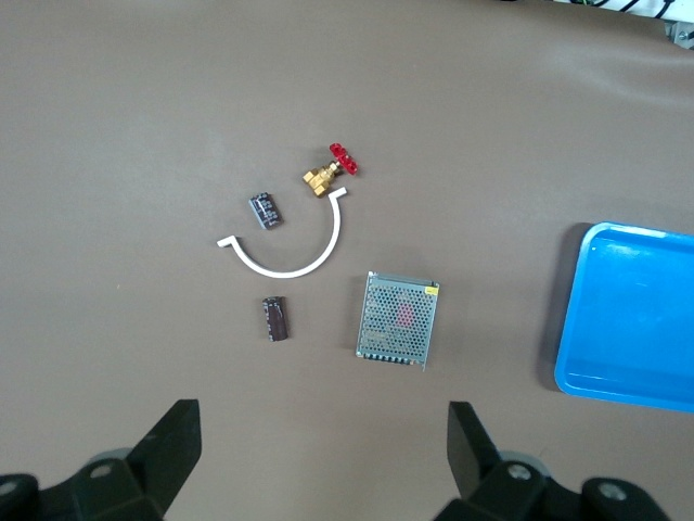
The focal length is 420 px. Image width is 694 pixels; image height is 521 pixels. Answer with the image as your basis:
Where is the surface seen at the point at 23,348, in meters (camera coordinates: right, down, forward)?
(-0.490, 0.125, 0.623)

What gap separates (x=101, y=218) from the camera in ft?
2.003

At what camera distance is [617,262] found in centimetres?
63.9

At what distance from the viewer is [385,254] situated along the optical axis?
0.630m

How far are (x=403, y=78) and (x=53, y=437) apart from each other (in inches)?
29.73

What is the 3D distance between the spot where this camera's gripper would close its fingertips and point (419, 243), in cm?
48.9

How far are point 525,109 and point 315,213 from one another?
0.348 m

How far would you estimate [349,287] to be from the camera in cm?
63.3

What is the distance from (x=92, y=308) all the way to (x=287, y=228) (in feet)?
1.034

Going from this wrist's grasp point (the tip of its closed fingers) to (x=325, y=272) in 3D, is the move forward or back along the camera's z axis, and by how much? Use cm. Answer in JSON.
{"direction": "forward", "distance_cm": 46.6}

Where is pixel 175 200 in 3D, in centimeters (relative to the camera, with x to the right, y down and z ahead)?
(-25.7, -9.5, 61.2)

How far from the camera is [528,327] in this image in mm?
648

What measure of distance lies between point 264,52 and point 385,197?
0.885 feet

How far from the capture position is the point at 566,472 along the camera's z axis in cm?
67.2

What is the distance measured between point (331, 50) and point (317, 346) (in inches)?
17.12

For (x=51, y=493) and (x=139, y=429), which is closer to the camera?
(x=51, y=493)

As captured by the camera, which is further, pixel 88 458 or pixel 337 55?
pixel 88 458

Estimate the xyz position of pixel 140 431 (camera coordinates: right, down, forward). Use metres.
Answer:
(-0.323, 0.256, 0.642)

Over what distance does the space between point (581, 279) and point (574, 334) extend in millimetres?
95

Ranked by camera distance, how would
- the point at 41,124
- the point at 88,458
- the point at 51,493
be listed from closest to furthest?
the point at 51,493 → the point at 41,124 → the point at 88,458

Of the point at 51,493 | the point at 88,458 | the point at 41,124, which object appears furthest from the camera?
the point at 88,458

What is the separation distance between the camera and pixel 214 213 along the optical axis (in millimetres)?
616

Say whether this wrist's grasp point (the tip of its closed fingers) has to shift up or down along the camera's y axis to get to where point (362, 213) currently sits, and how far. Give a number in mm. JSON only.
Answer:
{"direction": "up", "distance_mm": 139}

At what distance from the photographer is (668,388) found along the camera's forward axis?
0.656 metres

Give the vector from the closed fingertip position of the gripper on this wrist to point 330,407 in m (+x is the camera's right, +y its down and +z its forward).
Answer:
(-0.021, 0.158, 0.485)

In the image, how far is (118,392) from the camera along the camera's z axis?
635mm
